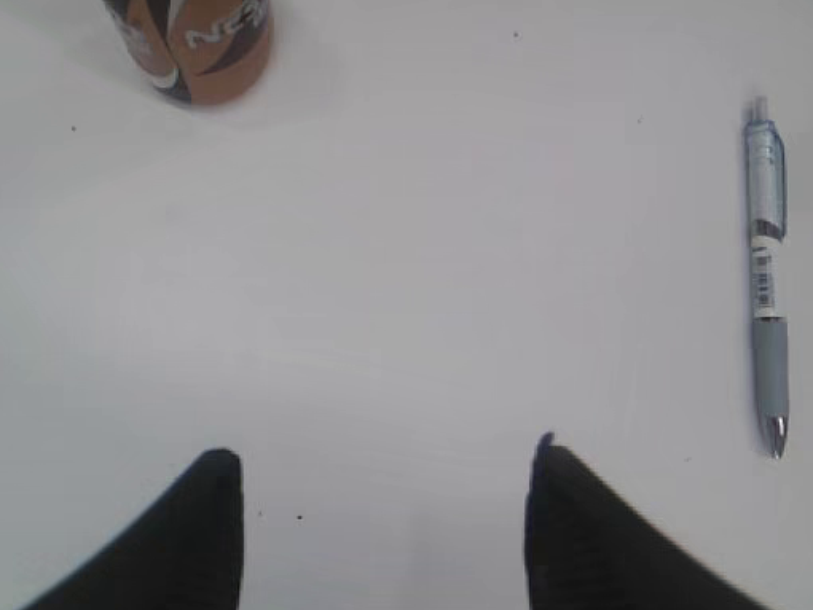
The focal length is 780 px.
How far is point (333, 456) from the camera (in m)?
0.31
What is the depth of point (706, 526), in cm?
31.4
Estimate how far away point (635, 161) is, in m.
0.33
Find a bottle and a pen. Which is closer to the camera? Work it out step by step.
Bottle: at (187, 3), depth ≈ 24.5 cm
Pen: at (764, 148), depth ≈ 33.1 cm
Compare the depths: 24.5 < 33.1
Closer to the camera: bottle
